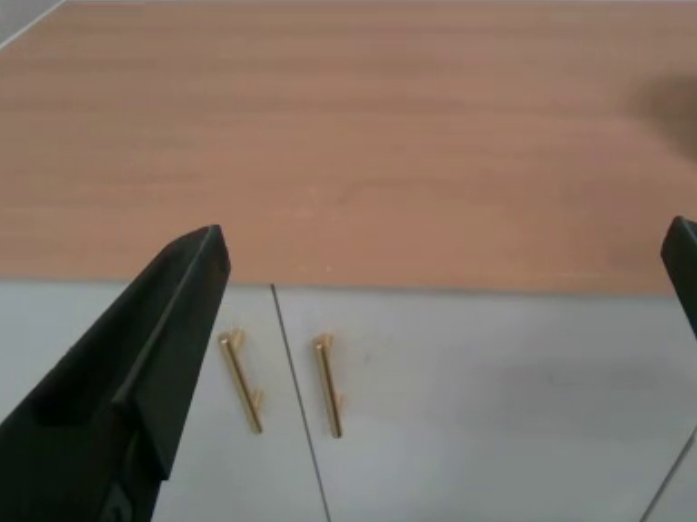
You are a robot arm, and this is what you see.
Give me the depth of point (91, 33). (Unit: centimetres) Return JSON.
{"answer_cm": 87.1}
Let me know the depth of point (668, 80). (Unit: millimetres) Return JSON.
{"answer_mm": 665}
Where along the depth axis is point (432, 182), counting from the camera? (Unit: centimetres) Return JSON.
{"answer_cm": 53.4}
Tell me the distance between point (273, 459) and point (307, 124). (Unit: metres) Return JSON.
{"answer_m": 0.404}
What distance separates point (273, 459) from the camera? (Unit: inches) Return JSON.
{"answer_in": 28.9}
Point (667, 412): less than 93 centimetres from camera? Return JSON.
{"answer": true}
